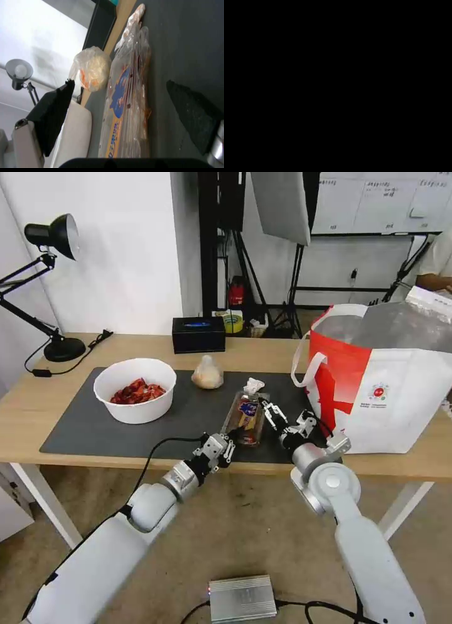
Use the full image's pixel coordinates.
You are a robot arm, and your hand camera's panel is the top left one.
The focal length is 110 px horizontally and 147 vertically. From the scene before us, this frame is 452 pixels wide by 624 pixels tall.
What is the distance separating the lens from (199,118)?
0.082 metres

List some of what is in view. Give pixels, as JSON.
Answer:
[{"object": "tray", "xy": [126, 109]}]

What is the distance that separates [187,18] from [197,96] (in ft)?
0.306

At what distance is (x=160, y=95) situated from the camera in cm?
15.4

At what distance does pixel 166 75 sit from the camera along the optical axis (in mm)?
153

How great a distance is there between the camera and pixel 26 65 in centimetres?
70.2

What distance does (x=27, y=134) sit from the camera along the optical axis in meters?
0.065

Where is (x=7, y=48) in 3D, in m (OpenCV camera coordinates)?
(-0.712, -0.182, 0.767)

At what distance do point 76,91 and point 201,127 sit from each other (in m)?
0.981

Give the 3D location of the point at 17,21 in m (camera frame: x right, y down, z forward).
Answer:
(-0.546, -0.272, 0.651)

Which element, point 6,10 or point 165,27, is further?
point 6,10

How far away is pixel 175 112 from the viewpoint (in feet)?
0.417

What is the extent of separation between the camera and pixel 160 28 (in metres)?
0.188

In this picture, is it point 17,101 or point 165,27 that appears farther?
point 17,101

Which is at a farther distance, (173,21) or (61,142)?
(61,142)

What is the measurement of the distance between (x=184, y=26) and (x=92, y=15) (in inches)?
17.22

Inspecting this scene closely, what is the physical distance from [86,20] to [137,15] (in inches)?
20.66

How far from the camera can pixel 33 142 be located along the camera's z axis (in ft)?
0.214
